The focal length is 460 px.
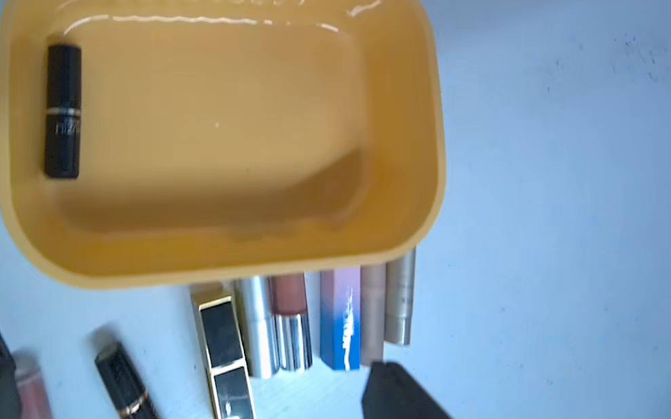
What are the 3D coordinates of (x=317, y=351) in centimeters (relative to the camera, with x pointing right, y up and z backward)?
(-1.6, -8.7, -33.5)

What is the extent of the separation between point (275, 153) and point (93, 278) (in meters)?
0.147

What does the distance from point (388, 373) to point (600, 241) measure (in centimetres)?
39.8

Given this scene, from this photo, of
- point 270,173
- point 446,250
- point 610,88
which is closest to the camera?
point 270,173

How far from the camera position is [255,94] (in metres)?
0.302

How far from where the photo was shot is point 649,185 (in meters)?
0.474

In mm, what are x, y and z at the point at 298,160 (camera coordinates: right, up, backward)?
(-26, 32, -319)

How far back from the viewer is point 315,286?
332mm

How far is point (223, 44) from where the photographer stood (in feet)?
0.947

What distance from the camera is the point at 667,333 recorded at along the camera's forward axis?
483 mm

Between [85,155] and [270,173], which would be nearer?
[85,155]

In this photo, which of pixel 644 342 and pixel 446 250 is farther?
pixel 644 342

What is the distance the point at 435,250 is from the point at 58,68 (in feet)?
0.943

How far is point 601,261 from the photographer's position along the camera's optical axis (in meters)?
0.450

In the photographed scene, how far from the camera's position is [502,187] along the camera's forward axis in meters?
0.404

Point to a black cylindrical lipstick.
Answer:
[62,111]

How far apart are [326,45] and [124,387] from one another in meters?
0.244

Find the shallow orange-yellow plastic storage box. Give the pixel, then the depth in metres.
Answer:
(221,270), 0.238 metres

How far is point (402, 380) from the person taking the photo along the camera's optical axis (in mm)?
100
